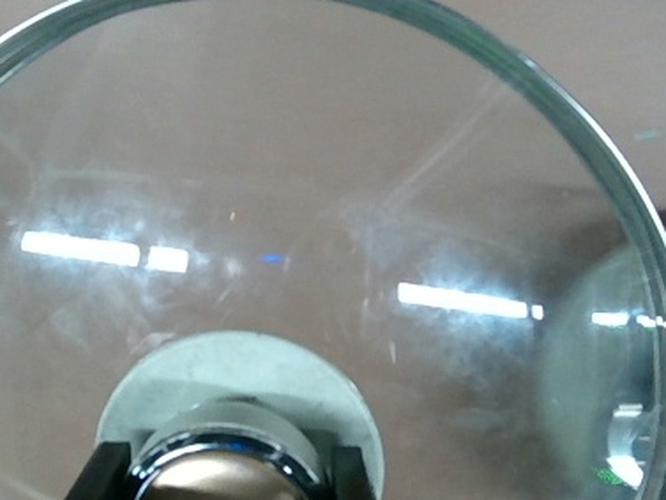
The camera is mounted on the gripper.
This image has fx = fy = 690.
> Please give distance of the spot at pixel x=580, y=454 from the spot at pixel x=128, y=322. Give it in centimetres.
~16.0 cm.
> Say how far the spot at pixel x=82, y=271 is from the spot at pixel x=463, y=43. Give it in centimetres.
~13.3 cm.
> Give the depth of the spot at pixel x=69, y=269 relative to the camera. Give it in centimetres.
~21.1 cm.
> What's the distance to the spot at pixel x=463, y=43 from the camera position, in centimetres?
~18.4 cm.
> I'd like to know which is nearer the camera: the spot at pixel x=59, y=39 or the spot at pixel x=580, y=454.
The spot at pixel x=59, y=39.
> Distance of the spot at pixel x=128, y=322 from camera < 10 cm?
No.
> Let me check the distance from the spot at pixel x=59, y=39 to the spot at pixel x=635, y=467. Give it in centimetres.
~20.9 cm.
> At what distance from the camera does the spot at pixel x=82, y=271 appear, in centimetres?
~21.2 cm.
